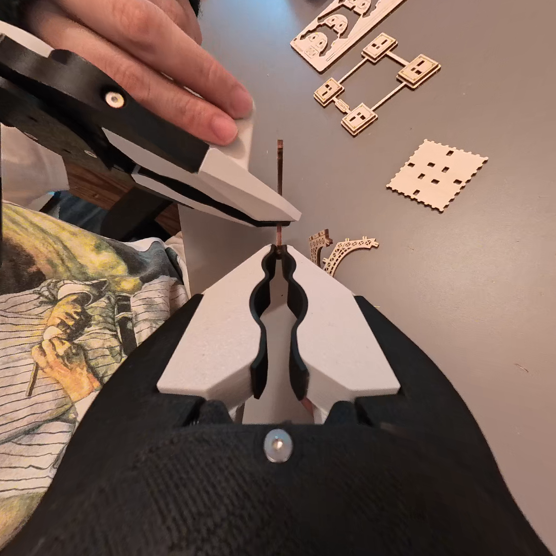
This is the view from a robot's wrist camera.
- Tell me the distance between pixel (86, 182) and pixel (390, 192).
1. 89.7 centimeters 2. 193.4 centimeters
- 1
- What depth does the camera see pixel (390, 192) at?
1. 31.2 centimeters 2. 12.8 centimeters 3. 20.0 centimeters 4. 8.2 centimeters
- 3
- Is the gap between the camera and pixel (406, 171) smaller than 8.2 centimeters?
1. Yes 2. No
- 2
